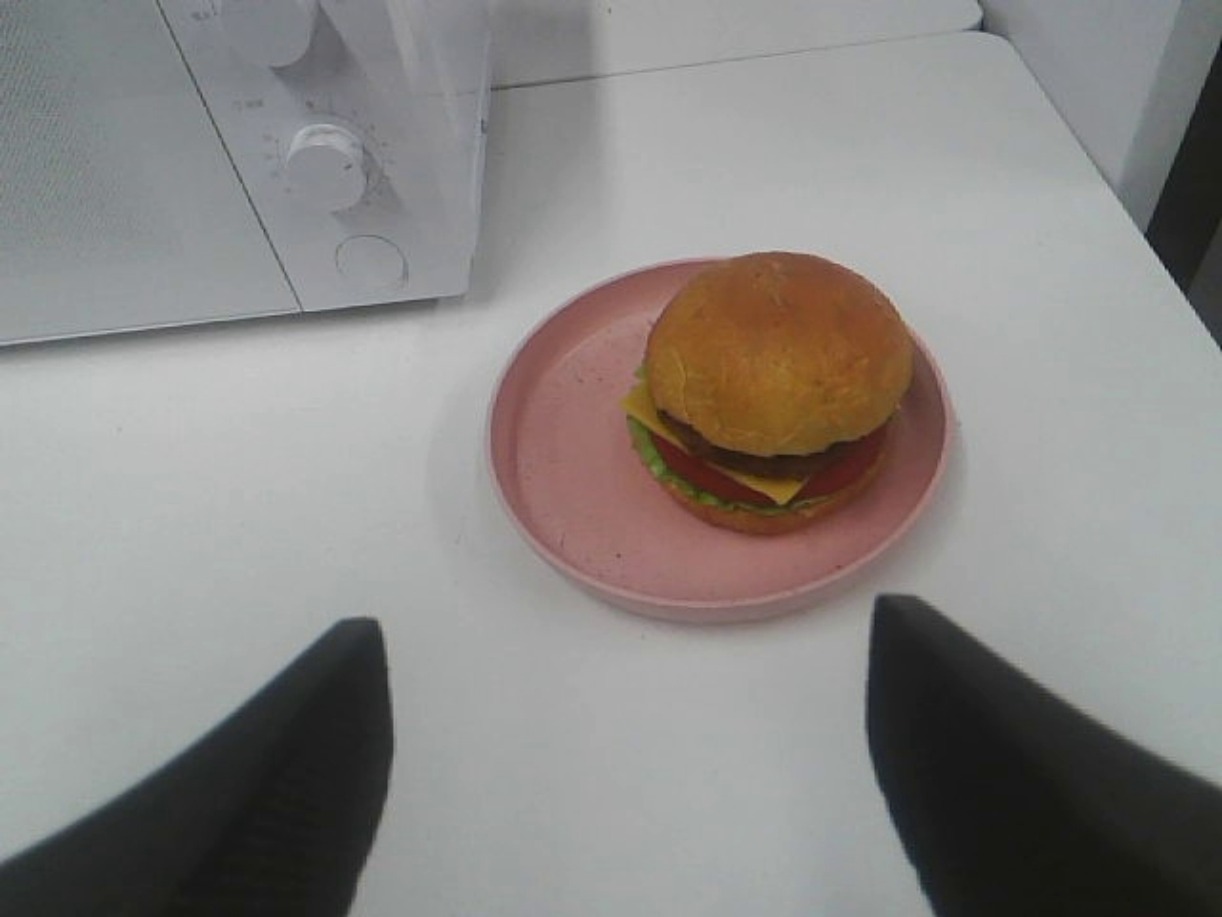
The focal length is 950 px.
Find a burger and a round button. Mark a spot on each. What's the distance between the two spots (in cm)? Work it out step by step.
Burger: at (774, 377), depth: about 35.8 cm
Round button: at (371, 262), depth: about 49.5 cm
Difference in the image plane: about 19.7 cm
Depth difference = 49.5 - 35.8 = 13.7 cm
Straight-line distance = sqrt(difference in the image plane^2 + depth difference^2) = sqrt(19.7^2 + 13.7^2) = 24.0 cm
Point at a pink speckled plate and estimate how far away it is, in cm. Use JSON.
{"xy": [579, 495], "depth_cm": 43.9}
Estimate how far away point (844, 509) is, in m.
0.41
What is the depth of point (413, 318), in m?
0.53
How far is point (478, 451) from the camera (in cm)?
46.8
